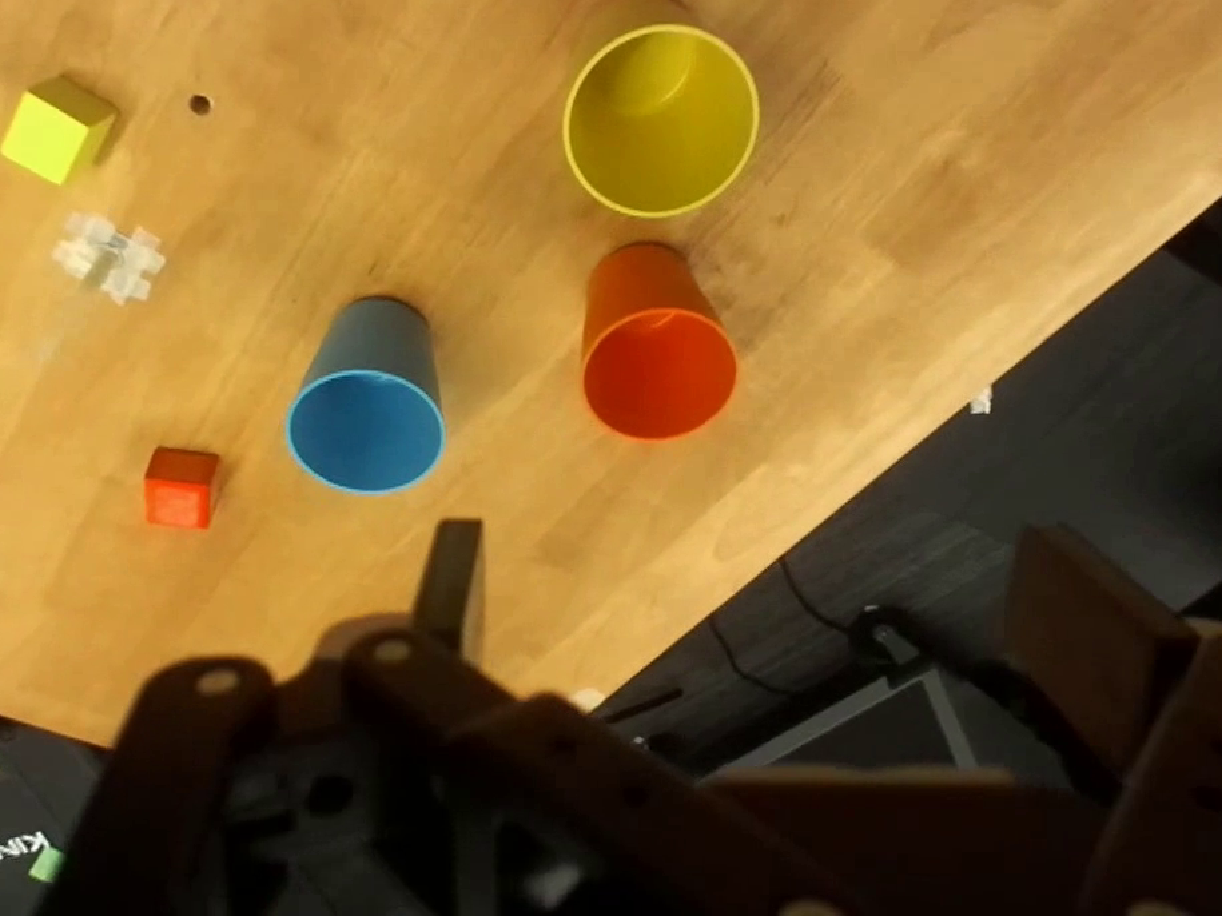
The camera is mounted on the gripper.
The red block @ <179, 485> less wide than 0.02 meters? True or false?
False

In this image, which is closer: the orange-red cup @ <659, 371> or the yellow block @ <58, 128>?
That's the yellow block.

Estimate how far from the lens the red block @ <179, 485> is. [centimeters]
About 56.4 centimeters from the camera.

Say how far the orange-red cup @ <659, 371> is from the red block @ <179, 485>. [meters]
About 0.282 meters.

